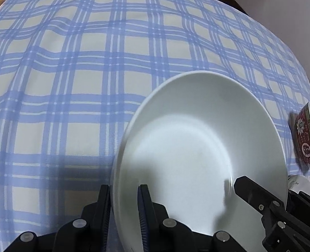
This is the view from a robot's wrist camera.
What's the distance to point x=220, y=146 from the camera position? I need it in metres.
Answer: Around 0.160 m.
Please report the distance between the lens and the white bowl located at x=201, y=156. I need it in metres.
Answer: Depth: 0.153 m.
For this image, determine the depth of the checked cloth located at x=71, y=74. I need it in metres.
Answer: I'd estimate 0.154 m.
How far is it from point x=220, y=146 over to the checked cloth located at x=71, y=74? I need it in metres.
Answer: It comes to 0.161 m.
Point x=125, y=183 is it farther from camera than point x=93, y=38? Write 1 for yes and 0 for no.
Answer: 0
